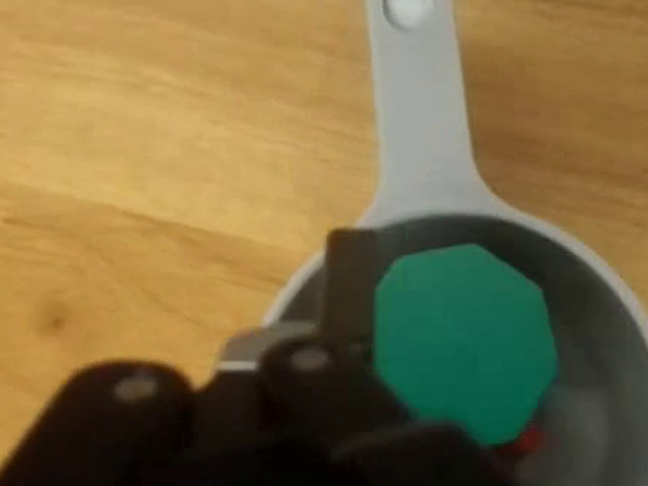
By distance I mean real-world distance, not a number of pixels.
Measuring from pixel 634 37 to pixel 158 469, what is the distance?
0.210 meters

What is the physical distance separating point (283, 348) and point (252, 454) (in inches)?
0.52

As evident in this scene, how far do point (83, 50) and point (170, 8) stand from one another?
0.027 metres

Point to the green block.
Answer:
(466, 343)

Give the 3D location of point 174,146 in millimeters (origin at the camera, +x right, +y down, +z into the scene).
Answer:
(-40, -26, 291)

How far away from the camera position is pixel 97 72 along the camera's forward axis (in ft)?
0.979

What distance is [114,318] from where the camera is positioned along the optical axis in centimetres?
28.5

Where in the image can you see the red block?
[525,442]

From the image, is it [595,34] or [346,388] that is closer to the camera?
[346,388]

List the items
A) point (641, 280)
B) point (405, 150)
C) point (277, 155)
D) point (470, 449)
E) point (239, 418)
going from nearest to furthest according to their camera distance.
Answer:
1. point (470, 449)
2. point (239, 418)
3. point (405, 150)
4. point (641, 280)
5. point (277, 155)

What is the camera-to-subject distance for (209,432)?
0.119 metres

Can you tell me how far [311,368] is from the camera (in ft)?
0.396

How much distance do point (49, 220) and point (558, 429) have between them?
14.3 cm

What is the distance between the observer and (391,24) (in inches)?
8.90

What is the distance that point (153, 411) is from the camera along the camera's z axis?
0.369 feet

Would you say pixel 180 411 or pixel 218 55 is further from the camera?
pixel 218 55

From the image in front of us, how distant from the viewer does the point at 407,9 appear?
0.227 meters

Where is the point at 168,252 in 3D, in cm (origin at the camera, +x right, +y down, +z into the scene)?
(-4.0, 0.2, 28.6)

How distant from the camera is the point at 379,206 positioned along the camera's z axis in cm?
21.8
